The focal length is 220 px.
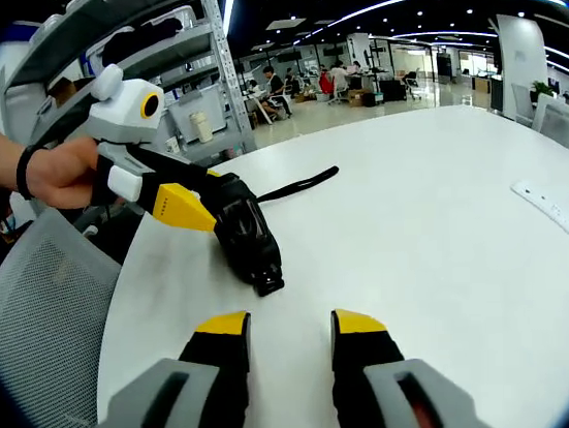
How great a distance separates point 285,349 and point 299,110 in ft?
17.566

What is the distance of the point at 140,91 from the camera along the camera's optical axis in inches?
5.84

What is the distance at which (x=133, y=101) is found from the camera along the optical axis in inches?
5.78

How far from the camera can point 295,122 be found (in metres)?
3.930

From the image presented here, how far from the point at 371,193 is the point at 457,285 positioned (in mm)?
166

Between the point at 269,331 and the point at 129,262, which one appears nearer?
the point at 269,331

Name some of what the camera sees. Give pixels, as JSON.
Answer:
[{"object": "grey mesh chair", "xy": [36, 315]}]

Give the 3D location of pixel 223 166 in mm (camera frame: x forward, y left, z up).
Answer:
(489, 143, 109)

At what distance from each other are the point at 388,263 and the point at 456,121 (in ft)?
1.938

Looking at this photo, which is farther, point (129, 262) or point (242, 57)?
point (242, 57)

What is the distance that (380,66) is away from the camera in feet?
14.395

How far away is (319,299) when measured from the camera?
6.72 inches

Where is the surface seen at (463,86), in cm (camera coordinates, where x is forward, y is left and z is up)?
(361.3, -478.8, 342.7)

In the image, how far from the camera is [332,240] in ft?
0.729

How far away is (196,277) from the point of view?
22.1 centimetres

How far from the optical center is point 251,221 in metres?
0.177

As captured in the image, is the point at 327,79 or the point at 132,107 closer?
the point at 132,107

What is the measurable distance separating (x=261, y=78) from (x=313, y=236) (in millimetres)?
5930
